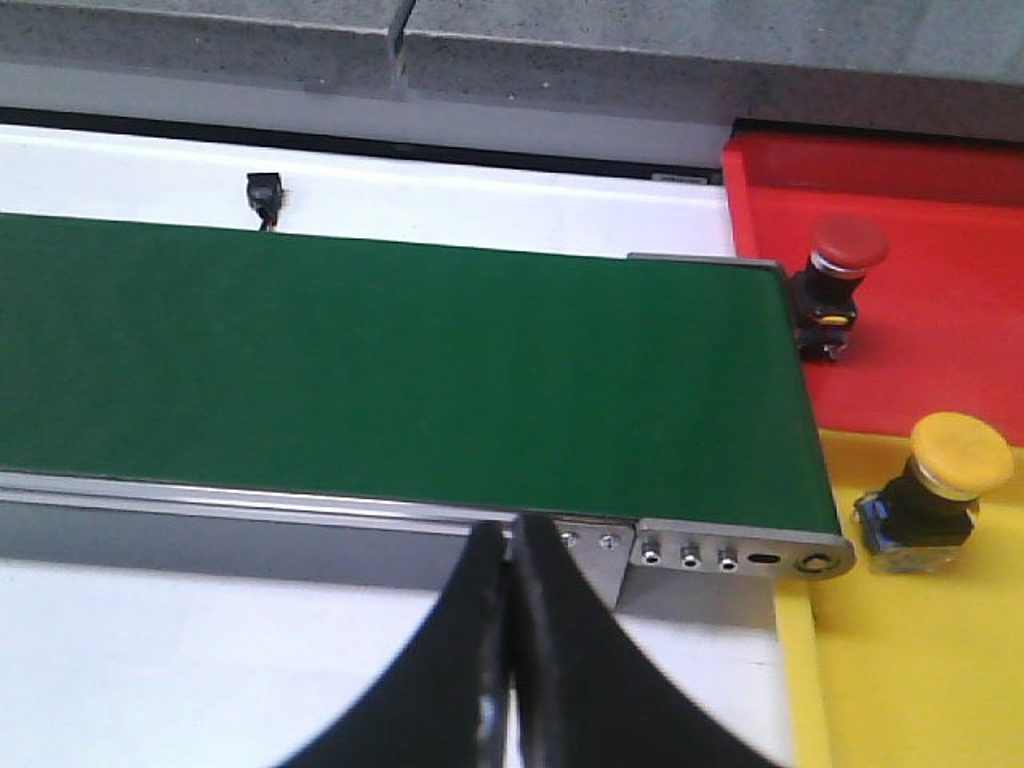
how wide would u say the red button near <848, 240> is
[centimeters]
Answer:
About 3.5 cm
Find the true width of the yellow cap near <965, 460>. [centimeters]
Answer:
About 3.6 cm
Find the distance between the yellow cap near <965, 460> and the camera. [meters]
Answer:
About 0.306 m
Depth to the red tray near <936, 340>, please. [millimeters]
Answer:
About 456 mm
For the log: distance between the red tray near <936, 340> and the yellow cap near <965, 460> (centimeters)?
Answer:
About 17.3 cm
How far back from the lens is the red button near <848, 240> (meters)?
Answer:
About 0.393 m
